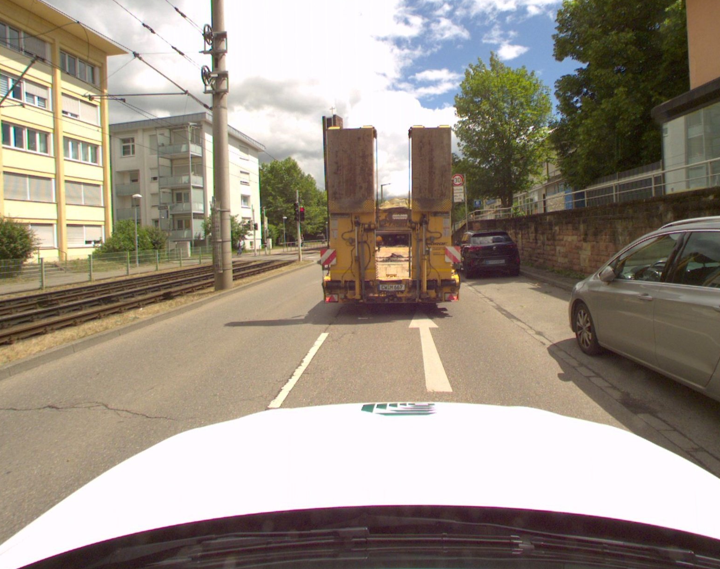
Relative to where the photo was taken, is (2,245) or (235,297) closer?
(235,297)

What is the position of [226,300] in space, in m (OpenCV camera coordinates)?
(-3.12, 0.33, 11.10)

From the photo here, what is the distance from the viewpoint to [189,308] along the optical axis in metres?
9.88

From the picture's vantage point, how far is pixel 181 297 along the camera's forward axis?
43.7 ft

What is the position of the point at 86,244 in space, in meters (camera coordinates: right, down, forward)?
(-17.47, -2.70, 30.35)

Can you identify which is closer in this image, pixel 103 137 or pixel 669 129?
pixel 669 129

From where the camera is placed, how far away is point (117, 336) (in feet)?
24.5

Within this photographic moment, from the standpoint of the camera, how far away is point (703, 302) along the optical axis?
3.26 m

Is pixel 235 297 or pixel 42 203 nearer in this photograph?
pixel 235 297

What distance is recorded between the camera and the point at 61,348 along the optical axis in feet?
20.7

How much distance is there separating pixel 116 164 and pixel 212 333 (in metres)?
49.7

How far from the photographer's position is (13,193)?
2488 cm

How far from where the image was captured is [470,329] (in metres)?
7.12

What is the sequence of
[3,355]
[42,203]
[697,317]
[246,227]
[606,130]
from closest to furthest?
[697,317] < [3,355] < [606,130] < [42,203] < [246,227]

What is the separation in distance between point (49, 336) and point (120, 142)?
158 feet

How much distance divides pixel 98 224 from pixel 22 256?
11.8m

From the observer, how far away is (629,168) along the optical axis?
52.3 feet

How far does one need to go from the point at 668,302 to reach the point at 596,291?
1356 millimetres

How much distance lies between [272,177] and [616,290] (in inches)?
2519

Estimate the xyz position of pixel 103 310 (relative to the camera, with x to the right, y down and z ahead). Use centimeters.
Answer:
(-578, 51, 1087)

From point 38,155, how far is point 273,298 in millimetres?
22951

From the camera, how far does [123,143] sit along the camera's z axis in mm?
48747

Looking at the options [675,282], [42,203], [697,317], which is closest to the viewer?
[697,317]
